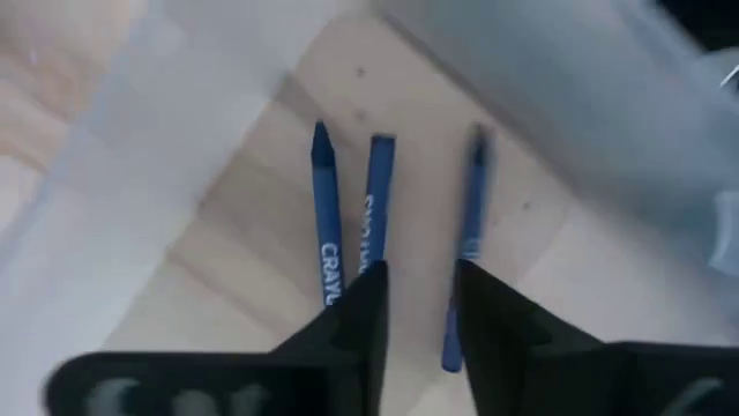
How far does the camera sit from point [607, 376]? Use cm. 4.3 centimetres
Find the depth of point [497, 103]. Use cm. 12.6 centimetres
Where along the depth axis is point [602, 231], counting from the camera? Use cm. 13.8 centimetres
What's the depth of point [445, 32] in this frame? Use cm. 12.1 centimetres
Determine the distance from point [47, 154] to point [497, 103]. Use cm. 14.8 centimetres
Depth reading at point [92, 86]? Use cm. 11.6 centimetres
